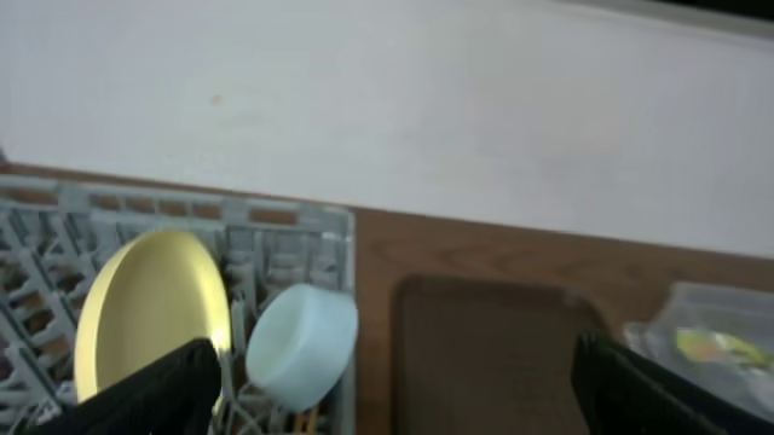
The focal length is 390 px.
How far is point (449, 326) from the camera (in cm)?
50.8
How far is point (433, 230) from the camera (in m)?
0.67
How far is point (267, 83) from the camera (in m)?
0.56
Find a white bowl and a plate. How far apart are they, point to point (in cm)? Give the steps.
White bowl: pixel (305, 332), depth ≈ 32.8 cm
Plate: pixel (157, 303), depth ≈ 33.7 cm
Gap across the image ≈ 13.2 cm
Depth gap = 33.7 − 32.8 = 0.9 cm
Straight-line distance = √(gap across the image² + depth gap²) = √(13.2² + 0.9²) = 13.2 cm
